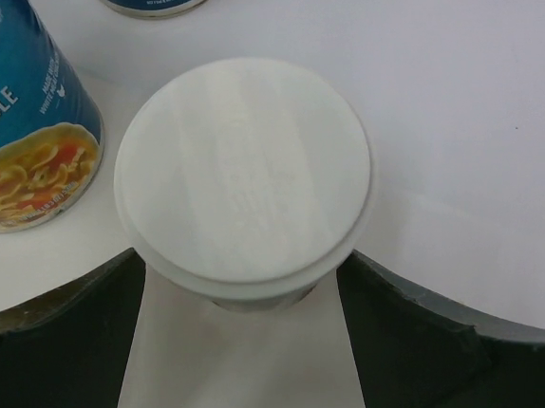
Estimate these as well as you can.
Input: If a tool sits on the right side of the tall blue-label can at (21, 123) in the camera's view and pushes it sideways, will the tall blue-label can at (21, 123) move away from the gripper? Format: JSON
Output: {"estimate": "yes"}
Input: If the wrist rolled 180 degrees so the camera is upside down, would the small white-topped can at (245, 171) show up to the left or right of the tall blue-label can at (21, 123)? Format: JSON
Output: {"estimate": "left"}
